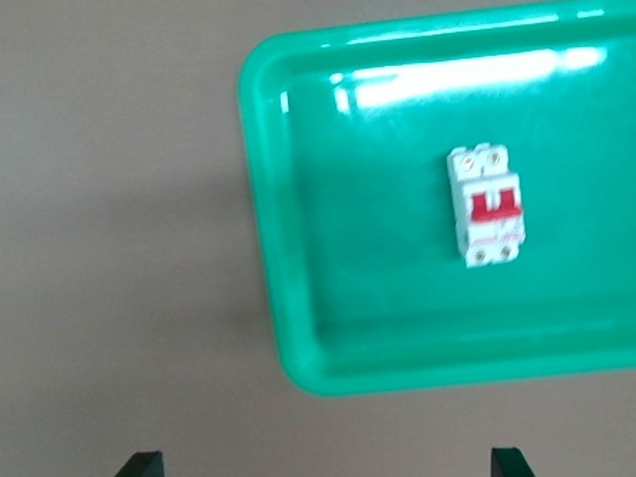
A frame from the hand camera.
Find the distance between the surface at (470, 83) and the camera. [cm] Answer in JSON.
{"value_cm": 39.4}
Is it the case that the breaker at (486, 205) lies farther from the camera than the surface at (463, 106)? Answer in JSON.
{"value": false}
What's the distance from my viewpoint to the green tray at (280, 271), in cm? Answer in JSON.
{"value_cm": 41.0}
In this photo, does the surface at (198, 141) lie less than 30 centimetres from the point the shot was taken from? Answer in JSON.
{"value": false}
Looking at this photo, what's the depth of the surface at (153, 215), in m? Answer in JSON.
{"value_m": 0.437}
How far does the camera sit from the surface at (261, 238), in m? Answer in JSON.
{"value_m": 0.406}
